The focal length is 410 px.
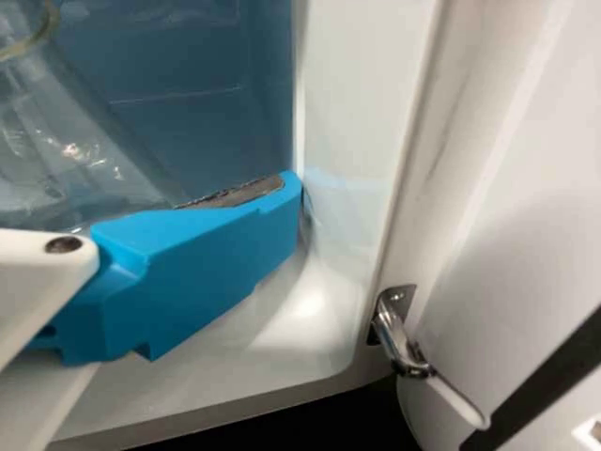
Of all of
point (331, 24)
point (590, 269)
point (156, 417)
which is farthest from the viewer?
point (156, 417)

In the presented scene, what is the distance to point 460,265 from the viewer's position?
0.318ft

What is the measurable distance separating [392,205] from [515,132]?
0.028 meters

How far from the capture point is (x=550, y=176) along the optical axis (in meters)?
0.070

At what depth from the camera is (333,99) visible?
115 millimetres

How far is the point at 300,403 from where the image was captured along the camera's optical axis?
0.519ft

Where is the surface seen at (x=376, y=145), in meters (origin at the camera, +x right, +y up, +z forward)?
(0.018, 0.019, 0.093)

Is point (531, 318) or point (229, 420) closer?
point (531, 318)

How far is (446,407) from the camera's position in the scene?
0.123 metres

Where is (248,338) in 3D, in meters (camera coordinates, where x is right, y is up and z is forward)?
(-0.018, -0.043, 0.156)

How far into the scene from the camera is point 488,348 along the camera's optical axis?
0.321 feet

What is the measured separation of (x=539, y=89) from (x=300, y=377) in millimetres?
117

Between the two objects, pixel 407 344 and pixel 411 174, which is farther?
pixel 407 344

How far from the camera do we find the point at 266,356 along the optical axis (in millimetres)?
152

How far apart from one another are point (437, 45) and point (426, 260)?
0.181 feet

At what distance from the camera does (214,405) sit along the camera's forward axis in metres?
0.142

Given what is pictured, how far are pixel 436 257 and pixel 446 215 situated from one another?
1.4cm

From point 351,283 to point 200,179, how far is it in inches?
4.62

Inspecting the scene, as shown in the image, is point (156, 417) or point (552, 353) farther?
point (156, 417)

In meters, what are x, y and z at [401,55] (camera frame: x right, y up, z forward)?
(0.019, 0.032, 0.077)

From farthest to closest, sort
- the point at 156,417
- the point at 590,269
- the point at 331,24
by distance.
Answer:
the point at 156,417 → the point at 331,24 → the point at 590,269

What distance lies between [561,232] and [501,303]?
0.077 feet

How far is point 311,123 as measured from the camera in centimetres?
14.0
